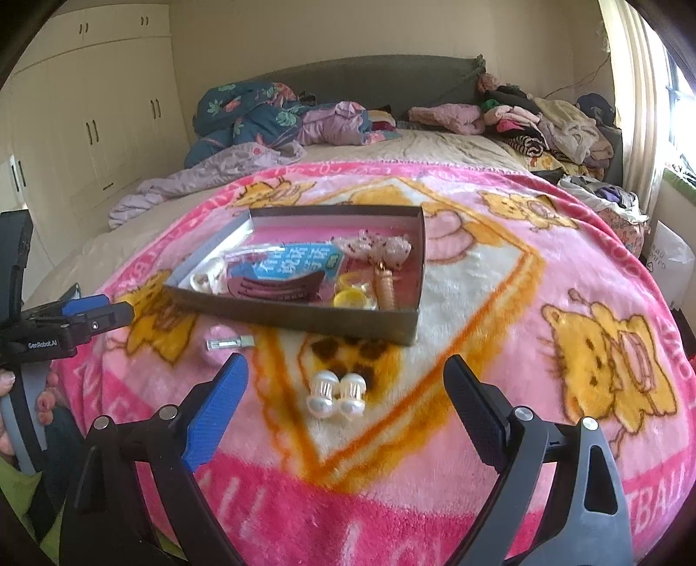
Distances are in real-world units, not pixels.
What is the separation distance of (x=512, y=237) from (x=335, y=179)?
449mm

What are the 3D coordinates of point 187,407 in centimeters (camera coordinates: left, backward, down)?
(5.4, -7.2, 4.1)

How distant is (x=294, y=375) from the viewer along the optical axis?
0.220m

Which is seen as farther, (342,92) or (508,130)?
(342,92)

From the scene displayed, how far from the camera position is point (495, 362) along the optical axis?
196 mm

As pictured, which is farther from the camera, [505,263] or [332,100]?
[332,100]

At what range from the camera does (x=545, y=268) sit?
0.944ft

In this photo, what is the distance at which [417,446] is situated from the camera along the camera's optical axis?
0.527ft

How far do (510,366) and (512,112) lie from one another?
5.332 ft

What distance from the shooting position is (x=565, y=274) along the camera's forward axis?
0.274 metres

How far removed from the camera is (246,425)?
18.7 centimetres

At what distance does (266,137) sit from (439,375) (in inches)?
52.44

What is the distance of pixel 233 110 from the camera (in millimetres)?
1117

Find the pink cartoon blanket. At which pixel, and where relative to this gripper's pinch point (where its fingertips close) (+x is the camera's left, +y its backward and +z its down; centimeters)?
(522, 305), offset (-18.9, -11.2, -1.6)

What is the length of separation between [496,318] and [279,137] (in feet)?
4.270

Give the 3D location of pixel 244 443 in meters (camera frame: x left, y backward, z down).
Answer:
(0.080, -0.175, 0.125)

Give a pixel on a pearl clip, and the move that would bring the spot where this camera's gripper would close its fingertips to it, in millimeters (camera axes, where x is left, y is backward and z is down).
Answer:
(335, 390), offset (8, -55, 39)

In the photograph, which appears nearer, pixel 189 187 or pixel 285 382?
pixel 285 382

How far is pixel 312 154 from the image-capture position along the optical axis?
3.492 feet
